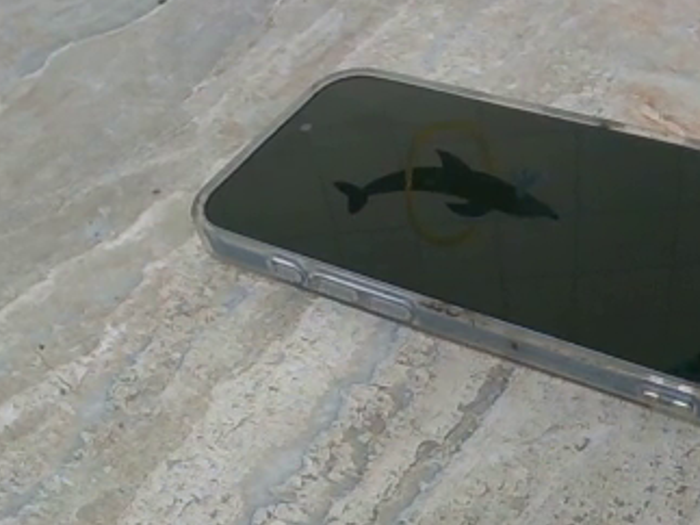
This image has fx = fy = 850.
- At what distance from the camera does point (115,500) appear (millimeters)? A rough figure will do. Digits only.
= 174
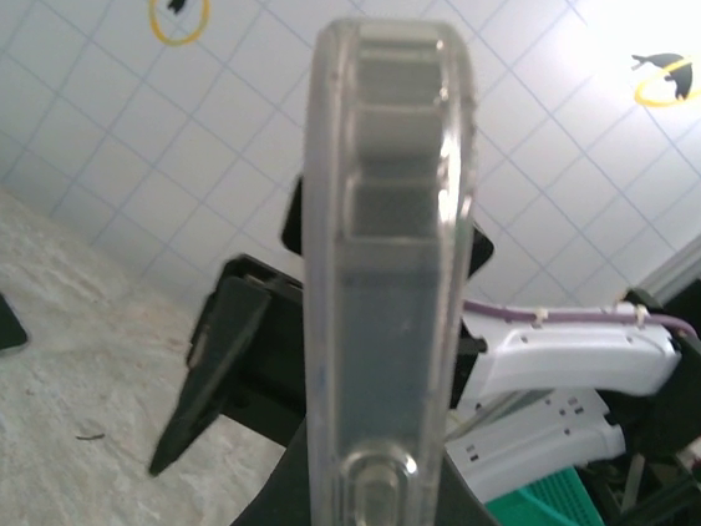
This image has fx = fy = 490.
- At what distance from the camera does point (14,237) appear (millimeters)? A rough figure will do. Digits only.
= 547
